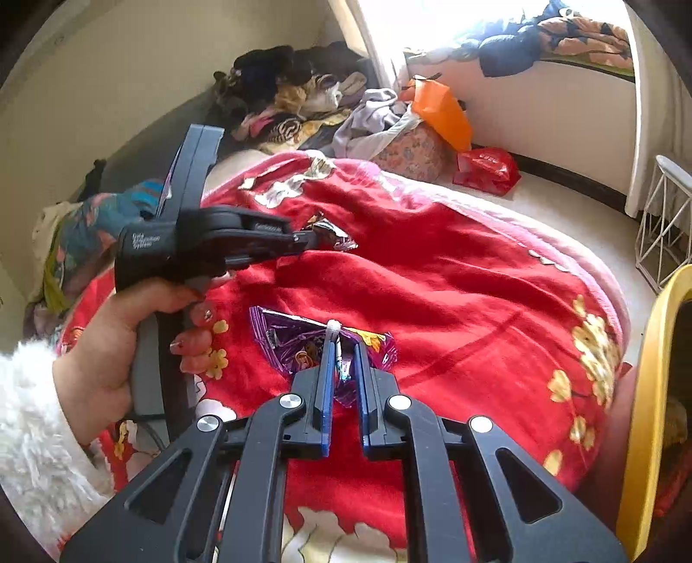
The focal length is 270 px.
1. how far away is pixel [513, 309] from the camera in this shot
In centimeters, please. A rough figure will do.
roughly 15 centimeters
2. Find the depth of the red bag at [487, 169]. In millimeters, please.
roughly 1060 millimeters
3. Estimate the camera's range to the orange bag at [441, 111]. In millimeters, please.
roughly 1037 millimeters
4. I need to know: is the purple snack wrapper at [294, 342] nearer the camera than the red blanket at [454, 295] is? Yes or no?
yes
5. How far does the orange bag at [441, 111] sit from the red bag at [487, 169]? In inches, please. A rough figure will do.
roughly 14 inches
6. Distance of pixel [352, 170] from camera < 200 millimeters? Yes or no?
no
